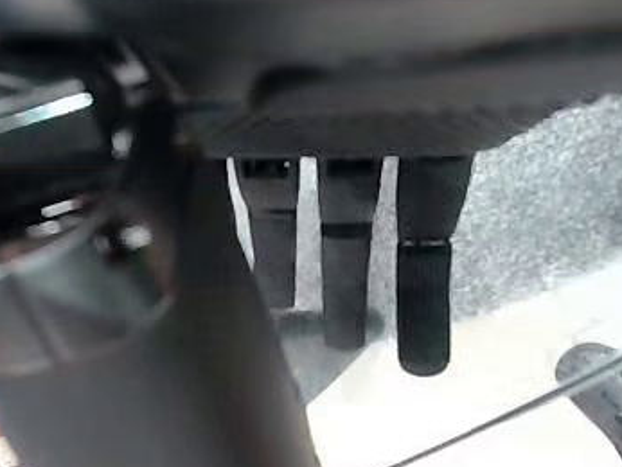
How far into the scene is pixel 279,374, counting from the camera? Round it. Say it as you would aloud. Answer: six centimetres
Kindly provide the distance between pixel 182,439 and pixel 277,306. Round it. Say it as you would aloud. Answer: eleven centimetres
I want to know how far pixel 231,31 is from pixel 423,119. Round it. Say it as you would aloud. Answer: three centimetres
